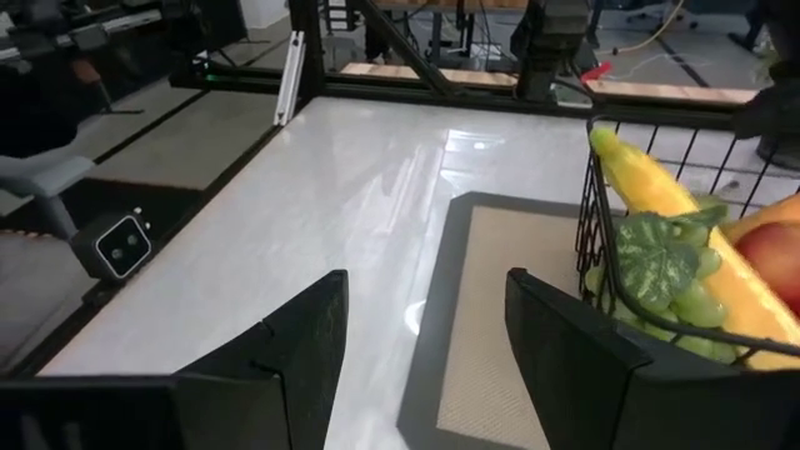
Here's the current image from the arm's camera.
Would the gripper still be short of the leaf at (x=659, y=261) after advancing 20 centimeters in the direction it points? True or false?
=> False.
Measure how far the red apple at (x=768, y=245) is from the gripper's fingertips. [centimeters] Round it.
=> 27 centimeters.
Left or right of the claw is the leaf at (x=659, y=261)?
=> Right.
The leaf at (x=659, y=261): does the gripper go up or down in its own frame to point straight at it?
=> Down.
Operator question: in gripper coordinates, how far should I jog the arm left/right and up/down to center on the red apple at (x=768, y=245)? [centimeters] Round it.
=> Right by 23 centimeters and down by 5 centimeters.
